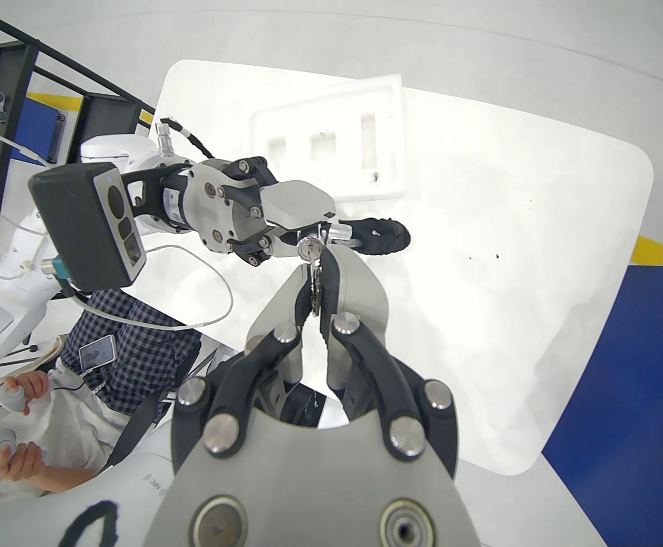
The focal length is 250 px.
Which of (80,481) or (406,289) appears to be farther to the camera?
(80,481)

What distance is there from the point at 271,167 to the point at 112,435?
0.833m

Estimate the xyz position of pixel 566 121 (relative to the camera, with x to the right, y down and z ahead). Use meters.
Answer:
(0.941, -0.544, 0.868)

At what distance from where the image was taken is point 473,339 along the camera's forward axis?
425 mm

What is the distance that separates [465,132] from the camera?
0.421 metres

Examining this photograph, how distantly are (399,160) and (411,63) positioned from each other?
952mm

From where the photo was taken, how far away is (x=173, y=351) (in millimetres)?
699

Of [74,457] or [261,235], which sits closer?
[261,235]

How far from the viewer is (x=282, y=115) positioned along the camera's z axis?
1.576 ft

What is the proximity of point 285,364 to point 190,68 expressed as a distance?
736 mm

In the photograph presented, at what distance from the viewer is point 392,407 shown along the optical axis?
62mm

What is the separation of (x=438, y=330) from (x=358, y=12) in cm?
144.4

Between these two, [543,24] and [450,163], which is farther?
[543,24]

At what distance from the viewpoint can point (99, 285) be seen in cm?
14.2

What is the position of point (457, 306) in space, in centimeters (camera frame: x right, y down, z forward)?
(23.5, 7.9, 43.2)

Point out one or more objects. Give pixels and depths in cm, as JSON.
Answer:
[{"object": "white foam tray", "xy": [386, 155], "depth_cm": 43.0}, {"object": "key", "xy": [314, 290], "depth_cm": 12.0}]

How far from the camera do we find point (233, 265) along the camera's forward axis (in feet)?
1.772

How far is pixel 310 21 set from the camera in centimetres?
114.0
